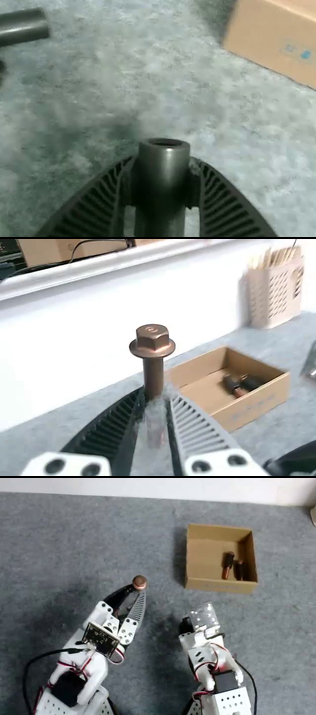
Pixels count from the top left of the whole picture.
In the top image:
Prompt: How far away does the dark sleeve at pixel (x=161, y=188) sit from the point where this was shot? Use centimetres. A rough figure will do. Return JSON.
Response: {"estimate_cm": 12}

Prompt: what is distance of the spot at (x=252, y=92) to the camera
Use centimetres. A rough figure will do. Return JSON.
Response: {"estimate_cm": 19}

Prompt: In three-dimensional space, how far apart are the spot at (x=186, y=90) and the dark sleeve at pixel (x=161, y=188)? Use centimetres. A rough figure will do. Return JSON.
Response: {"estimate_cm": 8}

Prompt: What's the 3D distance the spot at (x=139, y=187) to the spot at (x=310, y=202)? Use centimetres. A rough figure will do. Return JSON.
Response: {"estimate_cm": 10}

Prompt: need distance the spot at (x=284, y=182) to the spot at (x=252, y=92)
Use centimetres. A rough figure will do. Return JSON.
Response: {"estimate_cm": 6}

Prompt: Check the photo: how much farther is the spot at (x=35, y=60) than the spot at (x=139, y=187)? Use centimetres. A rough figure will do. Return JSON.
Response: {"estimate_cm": 7}

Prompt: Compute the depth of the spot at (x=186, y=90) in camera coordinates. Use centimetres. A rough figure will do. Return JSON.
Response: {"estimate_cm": 19}

